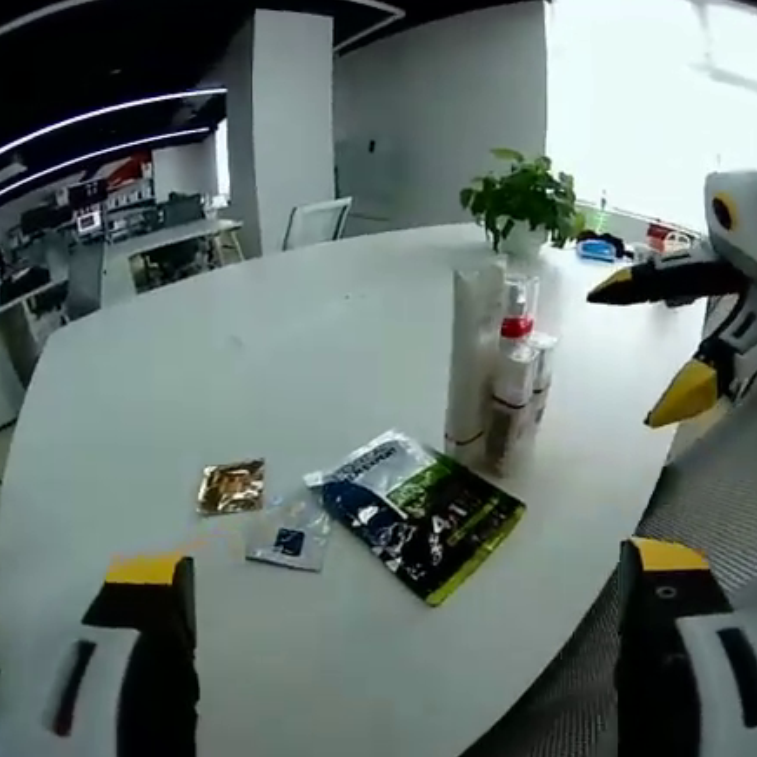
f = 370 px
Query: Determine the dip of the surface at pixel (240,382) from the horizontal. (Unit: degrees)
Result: Approx. 0 deg
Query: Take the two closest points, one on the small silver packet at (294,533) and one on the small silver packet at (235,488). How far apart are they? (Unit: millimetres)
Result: Approx. 13 mm
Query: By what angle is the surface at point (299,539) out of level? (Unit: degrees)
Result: Approx. 3 deg
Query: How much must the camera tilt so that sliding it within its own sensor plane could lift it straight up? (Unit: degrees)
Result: Approx. 32 deg
